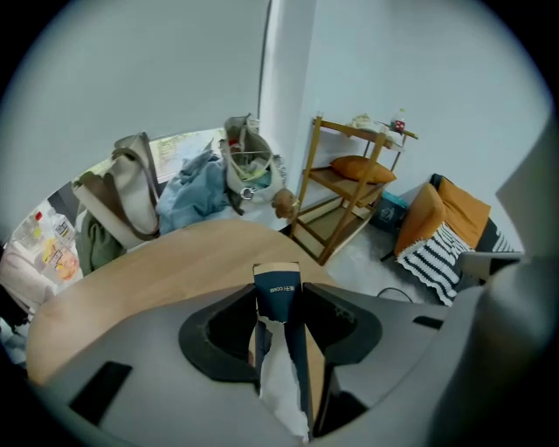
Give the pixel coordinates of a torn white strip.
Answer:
[280, 384]

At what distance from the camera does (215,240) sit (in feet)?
0.844

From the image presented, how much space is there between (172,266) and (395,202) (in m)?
1.332

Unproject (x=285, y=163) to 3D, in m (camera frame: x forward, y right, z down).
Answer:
(0.528, 0.029, -0.245)

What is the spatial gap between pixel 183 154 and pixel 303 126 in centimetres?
44.5

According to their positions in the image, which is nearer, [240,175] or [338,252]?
[240,175]

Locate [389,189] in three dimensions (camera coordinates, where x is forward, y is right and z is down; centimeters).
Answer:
(100.3, 103.4, -29.8)

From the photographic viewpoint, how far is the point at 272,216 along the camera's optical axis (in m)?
0.658

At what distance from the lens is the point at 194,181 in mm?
317

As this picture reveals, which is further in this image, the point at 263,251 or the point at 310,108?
the point at 310,108

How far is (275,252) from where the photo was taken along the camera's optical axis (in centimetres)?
25.2

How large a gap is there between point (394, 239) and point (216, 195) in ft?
4.510

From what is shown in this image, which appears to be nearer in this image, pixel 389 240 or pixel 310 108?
pixel 310 108

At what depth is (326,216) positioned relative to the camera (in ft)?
3.334

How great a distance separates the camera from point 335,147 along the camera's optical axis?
65.7cm

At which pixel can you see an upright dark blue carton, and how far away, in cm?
[278, 293], 8.5 cm

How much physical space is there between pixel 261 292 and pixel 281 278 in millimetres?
19

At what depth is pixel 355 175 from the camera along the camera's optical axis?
60.2 centimetres

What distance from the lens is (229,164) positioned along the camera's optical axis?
34.3cm
